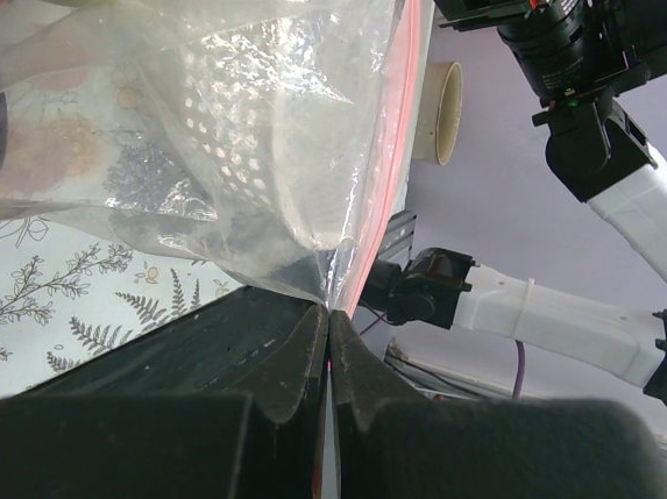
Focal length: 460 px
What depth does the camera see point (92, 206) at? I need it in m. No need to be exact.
I'd estimate 0.22m.
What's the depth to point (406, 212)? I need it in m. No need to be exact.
Maybe 0.78m.
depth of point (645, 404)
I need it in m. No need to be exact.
The depth is 0.70m.
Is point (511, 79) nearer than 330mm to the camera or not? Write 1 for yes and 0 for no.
0
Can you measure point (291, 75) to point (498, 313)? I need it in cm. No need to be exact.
Around 37cm, point to point.
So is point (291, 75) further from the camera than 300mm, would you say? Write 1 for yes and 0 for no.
0
